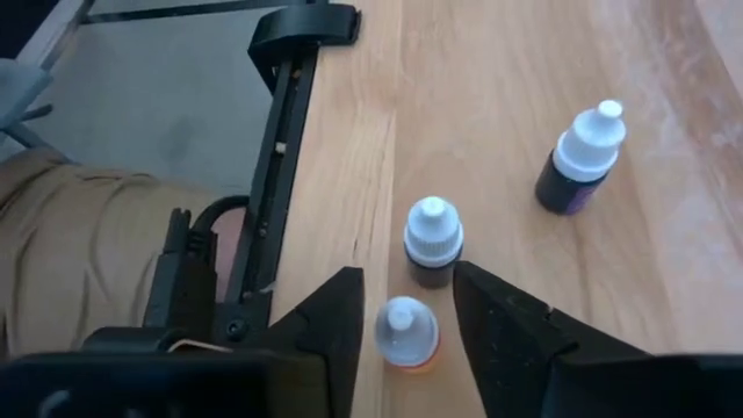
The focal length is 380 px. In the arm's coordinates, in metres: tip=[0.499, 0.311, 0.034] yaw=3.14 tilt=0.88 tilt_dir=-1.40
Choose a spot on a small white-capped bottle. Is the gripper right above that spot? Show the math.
Small white-capped bottle: pixel (406, 326)
Where the gripper would land: (419, 300)
Offset right in the image ≈ 0.000 m
Offset up in the image ≈ -0.017 m
Image right, in the arm's axes = (cos(yaw), sin(yaw)) = (cos(3.14), sin(3.14)) = (-1.000, 0.002)
Image up, in the arm's axes = (-sin(yaw), cos(yaw)) = (-0.002, -1.000)
Move = offset right × image right + offset up × image up = 0.000 × (-1.000, 0.002) + (-0.017) × (-0.002, -1.000) = (0.000, 0.017) m
Target = tip + move = (0.499, 0.311) + (0.000, 0.017) = (0.499, 0.328) m
Length of the move = √(0.000² + 0.017²) = 0.017 m
Lined up (within 0.02 m)? 0.017 < 0.02, so yes
